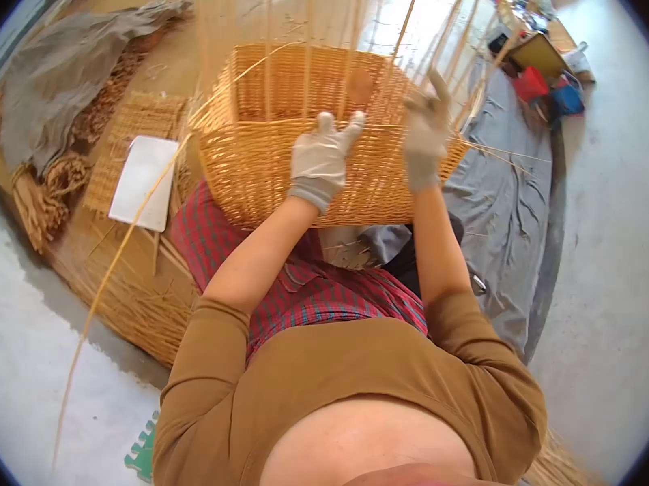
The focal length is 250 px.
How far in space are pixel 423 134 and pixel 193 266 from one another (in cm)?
45.6

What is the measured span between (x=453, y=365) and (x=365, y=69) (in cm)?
93.0

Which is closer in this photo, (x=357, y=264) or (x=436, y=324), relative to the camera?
(x=436, y=324)

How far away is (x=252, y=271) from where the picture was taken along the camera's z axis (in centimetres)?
33.4

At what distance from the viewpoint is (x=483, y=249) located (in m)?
0.895

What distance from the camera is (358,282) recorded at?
645 millimetres

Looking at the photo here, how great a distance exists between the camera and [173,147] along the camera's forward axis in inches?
29.75

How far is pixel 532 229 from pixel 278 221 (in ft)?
4.253

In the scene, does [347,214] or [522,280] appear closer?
[347,214]

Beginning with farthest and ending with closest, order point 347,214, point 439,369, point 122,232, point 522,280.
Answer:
point 522,280 > point 122,232 > point 347,214 > point 439,369

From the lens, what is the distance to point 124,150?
70.5 cm

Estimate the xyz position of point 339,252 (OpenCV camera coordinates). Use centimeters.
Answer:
(5.4, 3.4, 92.4)

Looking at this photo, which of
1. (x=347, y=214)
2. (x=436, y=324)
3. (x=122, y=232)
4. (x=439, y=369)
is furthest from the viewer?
(x=122, y=232)

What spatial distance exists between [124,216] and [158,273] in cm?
25.0

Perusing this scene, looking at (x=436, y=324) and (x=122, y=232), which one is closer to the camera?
(x=436, y=324)

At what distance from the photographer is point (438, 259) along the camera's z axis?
35.7 cm

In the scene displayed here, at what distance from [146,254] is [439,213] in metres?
0.911

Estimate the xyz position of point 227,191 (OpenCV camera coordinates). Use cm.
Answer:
(-19.9, -10.7, 47.8)

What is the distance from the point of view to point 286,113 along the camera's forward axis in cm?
86.8

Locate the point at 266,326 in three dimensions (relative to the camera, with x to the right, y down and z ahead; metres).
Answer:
(-0.119, 0.173, 0.488)

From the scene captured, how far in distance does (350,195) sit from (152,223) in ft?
2.316

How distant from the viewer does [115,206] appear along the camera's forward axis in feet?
2.222

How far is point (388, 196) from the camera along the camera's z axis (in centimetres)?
59.2
